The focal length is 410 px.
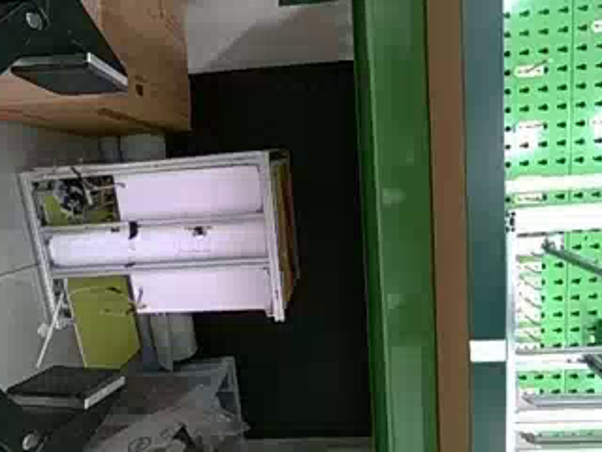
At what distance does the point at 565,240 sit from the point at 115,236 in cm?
119.3

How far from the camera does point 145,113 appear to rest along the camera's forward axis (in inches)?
34.68

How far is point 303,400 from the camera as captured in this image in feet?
4.446

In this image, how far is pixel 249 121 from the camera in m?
1.236

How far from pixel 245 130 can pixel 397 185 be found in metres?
0.879

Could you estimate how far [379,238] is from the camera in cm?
45.5

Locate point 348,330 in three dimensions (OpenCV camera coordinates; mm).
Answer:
(156, 337, 1302)

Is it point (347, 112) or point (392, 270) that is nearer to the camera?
point (392, 270)

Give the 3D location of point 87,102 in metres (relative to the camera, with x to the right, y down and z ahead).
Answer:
(-0.379, -0.219, 0.732)

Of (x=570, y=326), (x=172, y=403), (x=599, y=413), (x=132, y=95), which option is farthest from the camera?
(x=570, y=326)

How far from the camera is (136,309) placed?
36.43 inches

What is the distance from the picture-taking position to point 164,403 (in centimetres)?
105.2

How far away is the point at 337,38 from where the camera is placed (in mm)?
1195

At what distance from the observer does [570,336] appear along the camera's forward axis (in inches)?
46.39

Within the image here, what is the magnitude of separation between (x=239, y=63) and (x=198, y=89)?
0.149 meters

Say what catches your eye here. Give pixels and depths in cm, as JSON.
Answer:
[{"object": "white-panelled cart", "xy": [190, 193], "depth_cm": 86.1}]

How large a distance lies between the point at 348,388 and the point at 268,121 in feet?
2.945

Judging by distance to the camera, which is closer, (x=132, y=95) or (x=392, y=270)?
(x=392, y=270)
